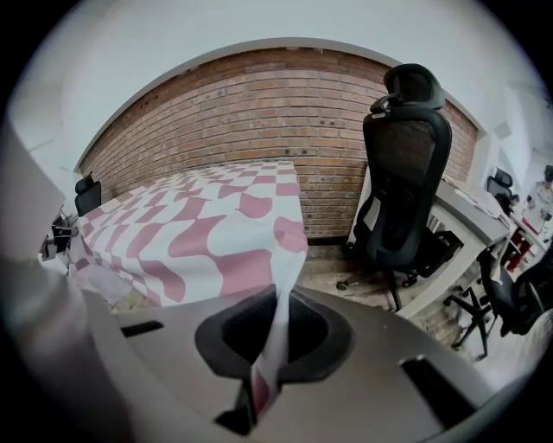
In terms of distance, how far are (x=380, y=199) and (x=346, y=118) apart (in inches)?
21.10

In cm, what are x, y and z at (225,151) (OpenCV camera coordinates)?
(-35.7, -47.1, 76.7)

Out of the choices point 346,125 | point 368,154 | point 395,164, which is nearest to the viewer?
point 395,164

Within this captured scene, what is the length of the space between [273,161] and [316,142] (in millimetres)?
296

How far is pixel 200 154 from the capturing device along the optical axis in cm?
77.2

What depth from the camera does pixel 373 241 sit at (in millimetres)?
557

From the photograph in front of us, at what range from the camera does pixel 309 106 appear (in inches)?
23.56

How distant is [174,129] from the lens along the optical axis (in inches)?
25.98

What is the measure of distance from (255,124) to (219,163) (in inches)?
13.79

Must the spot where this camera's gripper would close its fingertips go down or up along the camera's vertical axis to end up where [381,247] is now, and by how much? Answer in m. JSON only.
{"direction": "down", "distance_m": 0.063}

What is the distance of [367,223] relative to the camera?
603mm

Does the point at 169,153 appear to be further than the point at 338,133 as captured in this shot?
Yes

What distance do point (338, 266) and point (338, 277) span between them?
107mm

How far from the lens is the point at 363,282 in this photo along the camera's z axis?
824mm

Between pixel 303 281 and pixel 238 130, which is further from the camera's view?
pixel 303 281

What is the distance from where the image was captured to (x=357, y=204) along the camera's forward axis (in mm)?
926

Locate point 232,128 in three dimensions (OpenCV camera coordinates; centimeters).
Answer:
(-28.7, -58.8, 68.4)

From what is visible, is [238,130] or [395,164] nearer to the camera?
[395,164]

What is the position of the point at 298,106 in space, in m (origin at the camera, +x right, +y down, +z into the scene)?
(0.112, -0.670, 0.604)

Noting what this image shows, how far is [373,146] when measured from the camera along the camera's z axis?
0.485m

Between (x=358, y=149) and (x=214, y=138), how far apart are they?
93.6cm

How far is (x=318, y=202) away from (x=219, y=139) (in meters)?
0.808

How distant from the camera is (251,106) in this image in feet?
2.006

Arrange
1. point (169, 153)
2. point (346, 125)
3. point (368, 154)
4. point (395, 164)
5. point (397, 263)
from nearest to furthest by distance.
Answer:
point (395, 164), point (397, 263), point (368, 154), point (346, 125), point (169, 153)

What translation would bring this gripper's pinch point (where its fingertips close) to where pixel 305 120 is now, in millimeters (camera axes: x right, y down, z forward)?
(162, -655, 540)

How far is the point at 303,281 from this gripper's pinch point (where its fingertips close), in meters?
0.886

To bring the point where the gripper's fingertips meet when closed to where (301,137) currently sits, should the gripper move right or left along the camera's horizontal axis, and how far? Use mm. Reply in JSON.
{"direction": "right", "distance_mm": 141}
